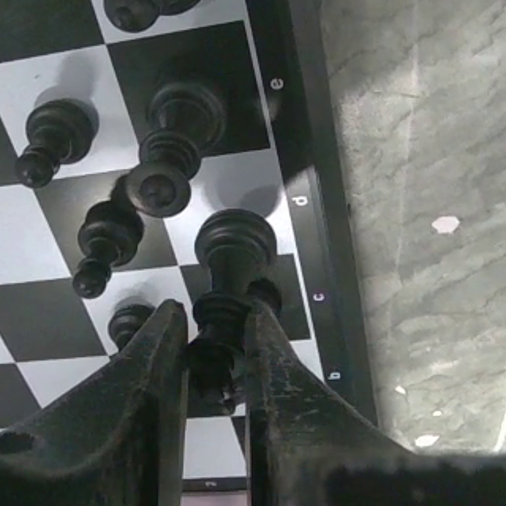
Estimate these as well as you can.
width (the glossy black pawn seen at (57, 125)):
14 millimeters
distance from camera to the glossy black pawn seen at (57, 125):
159 millimeters
